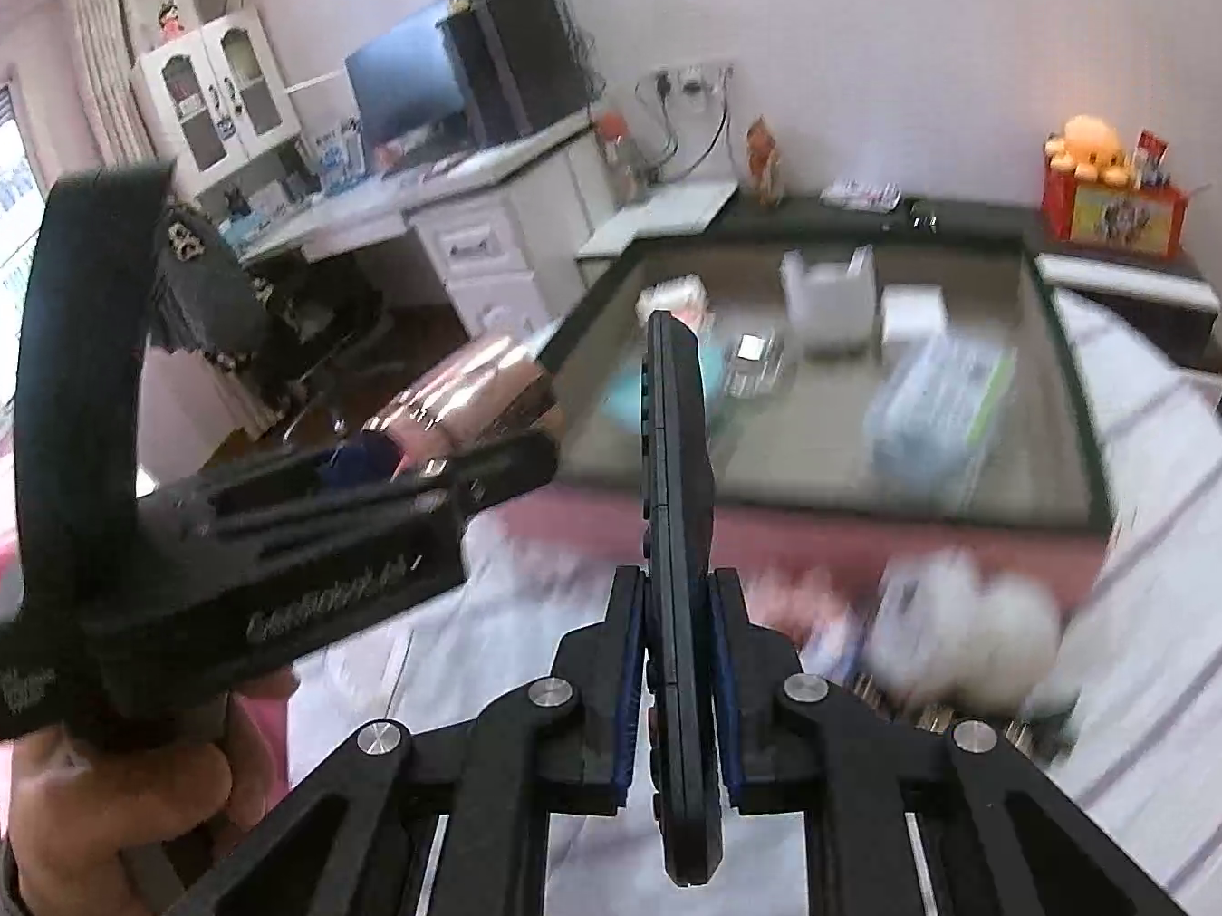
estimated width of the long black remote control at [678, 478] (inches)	0.4
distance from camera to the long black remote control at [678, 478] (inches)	4.6
